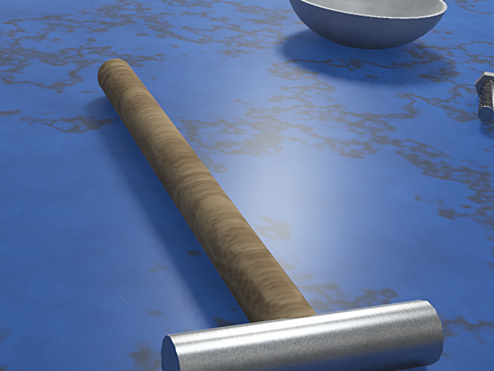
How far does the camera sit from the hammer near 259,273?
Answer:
about 15.0 in
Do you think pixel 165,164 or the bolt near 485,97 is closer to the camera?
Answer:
pixel 165,164
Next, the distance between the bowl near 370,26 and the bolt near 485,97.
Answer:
about 5.2 in
